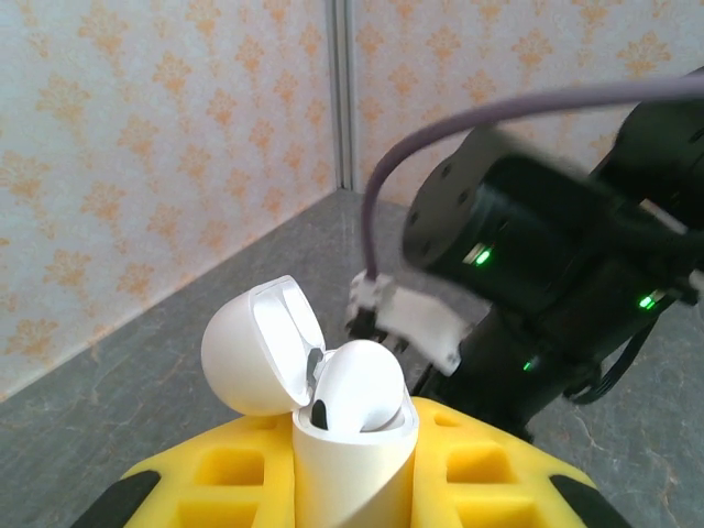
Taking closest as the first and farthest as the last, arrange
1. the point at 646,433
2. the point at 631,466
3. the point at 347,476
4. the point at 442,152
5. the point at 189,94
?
the point at 347,476 → the point at 631,466 → the point at 646,433 → the point at 189,94 → the point at 442,152

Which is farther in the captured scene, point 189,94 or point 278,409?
point 189,94

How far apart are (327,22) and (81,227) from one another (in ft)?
1.775

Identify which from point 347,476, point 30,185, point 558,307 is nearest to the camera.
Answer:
point 347,476

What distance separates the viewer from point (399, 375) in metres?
0.073

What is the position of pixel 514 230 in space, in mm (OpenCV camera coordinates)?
(66, -14, 171)

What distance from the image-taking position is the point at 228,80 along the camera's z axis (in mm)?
646

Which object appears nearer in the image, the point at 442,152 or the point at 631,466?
the point at 631,466

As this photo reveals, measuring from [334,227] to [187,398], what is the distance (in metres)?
0.404

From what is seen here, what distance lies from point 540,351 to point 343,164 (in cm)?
75.6

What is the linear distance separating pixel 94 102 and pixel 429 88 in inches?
20.47

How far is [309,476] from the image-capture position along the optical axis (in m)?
0.065

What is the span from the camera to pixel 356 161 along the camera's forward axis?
91.9cm

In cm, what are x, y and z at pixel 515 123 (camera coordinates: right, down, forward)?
(27.2, -22.8, 69.4)

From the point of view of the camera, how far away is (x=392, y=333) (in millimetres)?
258

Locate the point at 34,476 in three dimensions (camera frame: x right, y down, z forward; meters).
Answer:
(-0.304, 0.206, 0.417)

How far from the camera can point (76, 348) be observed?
0.566 meters

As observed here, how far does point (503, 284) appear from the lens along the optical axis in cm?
18.1

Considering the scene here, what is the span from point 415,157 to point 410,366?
18.33 inches

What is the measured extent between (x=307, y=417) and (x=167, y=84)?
0.614m

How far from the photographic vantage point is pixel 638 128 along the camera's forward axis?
19.5 cm

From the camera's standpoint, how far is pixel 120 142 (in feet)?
1.783

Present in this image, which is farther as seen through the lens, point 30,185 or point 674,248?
point 30,185
